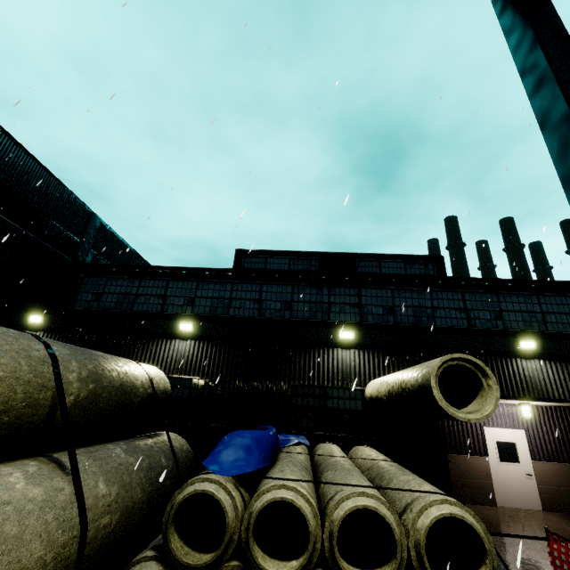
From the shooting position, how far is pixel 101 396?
541cm

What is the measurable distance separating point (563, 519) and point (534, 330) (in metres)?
5.92

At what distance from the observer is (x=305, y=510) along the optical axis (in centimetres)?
377

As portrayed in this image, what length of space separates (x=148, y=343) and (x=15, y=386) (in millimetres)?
7091

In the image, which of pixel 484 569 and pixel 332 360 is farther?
pixel 332 360

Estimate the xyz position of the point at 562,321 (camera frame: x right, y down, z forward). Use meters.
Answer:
(10.05, 1.34, 10.33)

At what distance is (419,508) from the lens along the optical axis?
383cm

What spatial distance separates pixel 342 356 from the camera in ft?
33.2

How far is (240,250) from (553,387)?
13806mm

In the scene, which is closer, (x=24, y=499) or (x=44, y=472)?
(x=24, y=499)

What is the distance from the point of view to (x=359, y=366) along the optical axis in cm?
995

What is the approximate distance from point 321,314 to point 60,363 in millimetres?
8052

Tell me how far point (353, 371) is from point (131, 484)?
7.10 m

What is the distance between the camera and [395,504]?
4.40m

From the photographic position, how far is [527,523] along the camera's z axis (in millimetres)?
8516

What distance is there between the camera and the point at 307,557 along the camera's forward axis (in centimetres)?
358

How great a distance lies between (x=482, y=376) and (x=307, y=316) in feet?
21.5

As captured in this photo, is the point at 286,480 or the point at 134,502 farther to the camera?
the point at 134,502

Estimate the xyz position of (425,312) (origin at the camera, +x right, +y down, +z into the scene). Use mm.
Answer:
(5279, 1022, 10727)

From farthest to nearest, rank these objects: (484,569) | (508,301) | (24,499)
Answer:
(508,301)
(484,569)
(24,499)

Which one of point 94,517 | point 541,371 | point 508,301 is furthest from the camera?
point 508,301

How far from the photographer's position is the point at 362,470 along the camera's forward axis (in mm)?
6695

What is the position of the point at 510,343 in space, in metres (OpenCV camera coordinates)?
(7.92, 2.05, 10.00)
